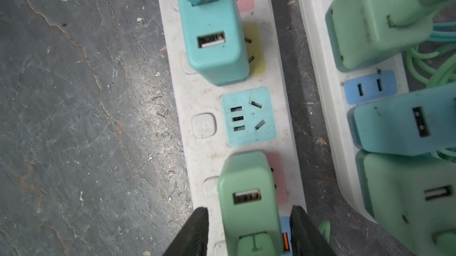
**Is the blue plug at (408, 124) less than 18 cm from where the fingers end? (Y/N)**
Y

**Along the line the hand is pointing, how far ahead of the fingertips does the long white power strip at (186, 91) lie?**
6.4 cm

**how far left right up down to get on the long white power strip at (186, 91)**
left 4.6 cm, up 4.2 cm

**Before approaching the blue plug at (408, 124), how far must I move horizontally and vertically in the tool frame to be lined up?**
right 6.9 cm, up 4.7 cm

